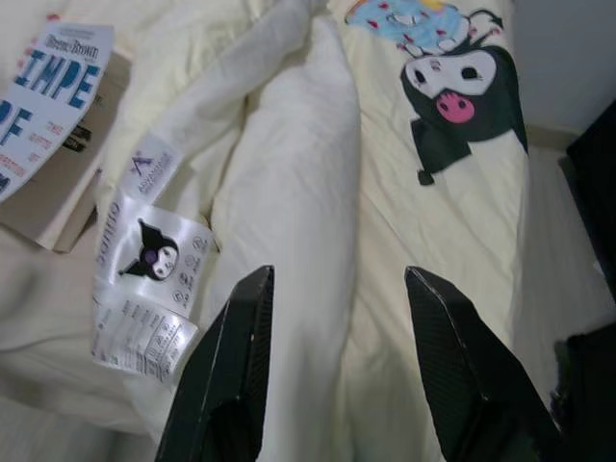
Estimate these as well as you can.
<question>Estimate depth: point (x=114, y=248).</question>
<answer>253 mm</answer>
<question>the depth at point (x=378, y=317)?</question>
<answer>301 mm</answer>
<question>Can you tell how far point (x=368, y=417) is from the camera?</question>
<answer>236 mm</answer>
